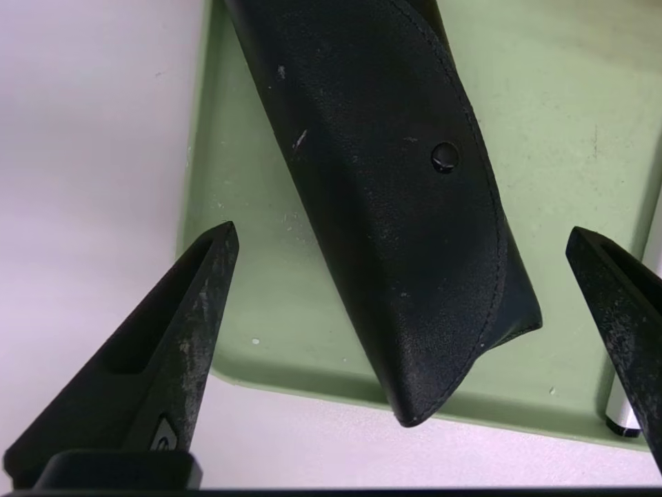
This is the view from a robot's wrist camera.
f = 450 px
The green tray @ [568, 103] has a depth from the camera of 6.7 in.
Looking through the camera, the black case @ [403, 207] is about 5.7 in away.
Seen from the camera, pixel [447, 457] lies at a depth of 8.0 in.
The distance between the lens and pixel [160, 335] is 3.4 in.
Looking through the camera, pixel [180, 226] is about 7.5 in away.
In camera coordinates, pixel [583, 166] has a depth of 6.9 in.
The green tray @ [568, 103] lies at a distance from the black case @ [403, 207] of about 3.5 in.
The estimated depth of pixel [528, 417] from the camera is 7.6 in.
